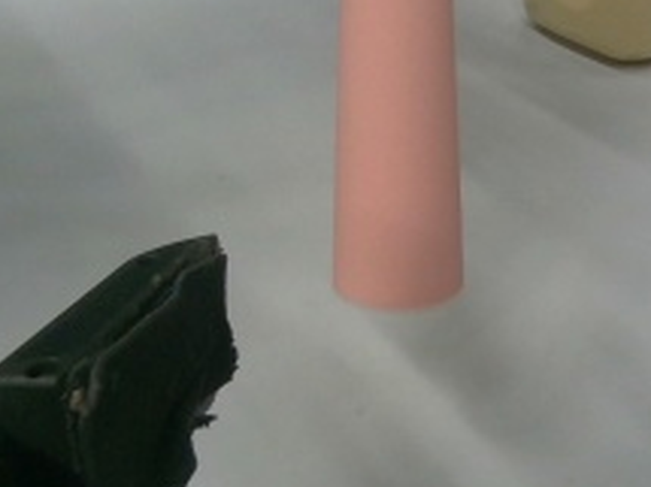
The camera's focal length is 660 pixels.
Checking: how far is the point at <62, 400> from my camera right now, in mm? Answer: 65 mm
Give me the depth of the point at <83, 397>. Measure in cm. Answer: 6.6 cm
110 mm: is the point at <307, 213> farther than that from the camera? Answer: yes
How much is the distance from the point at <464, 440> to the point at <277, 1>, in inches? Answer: 11.4 in
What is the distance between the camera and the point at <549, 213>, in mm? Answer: 233 mm
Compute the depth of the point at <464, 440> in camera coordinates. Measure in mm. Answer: 180 mm
